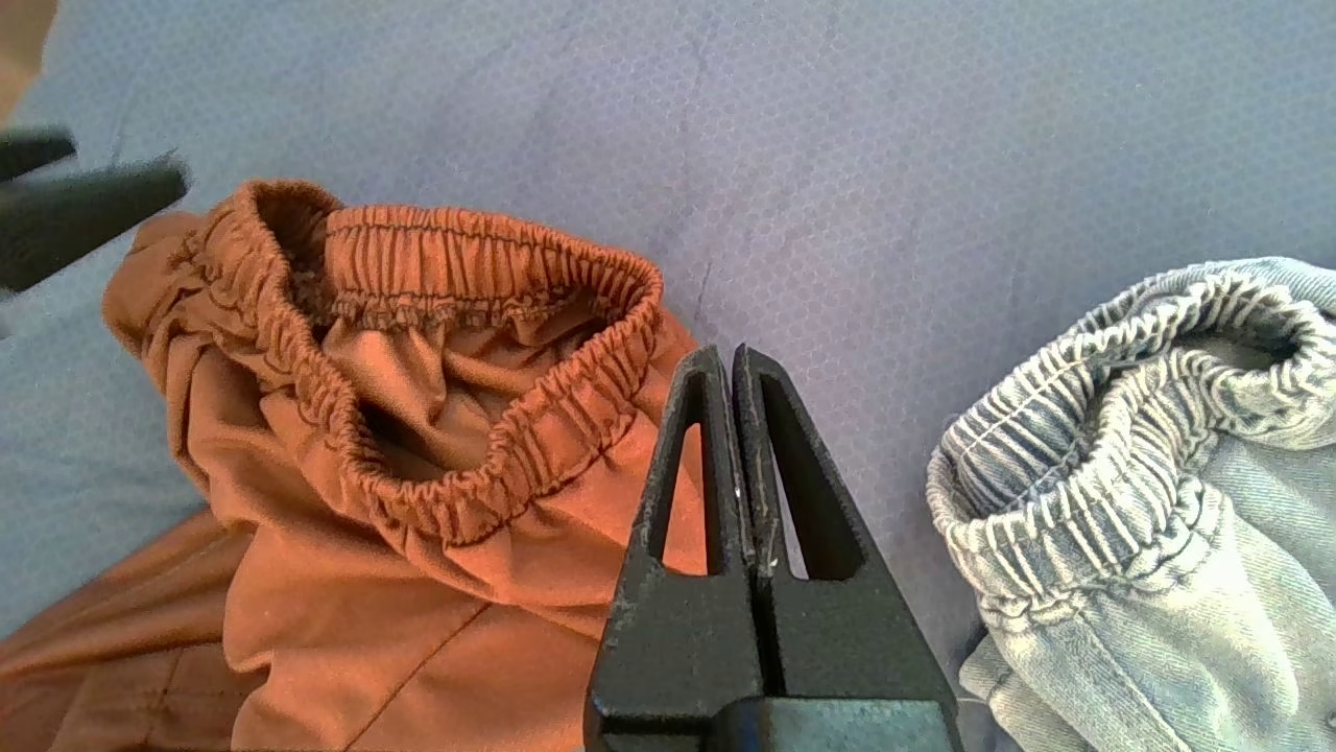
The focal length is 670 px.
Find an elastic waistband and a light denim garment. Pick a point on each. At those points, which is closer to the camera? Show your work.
Elastic waistband: pixel (308, 262), depth ≈ 26.1 cm
Light denim garment: pixel (1134, 468), depth ≈ 21.8 cm
Compare the depths: 21.8 < 26.1
Closer to the camera: light denim garment
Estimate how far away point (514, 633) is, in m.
0.229
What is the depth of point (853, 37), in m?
0.352
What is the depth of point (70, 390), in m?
0.328
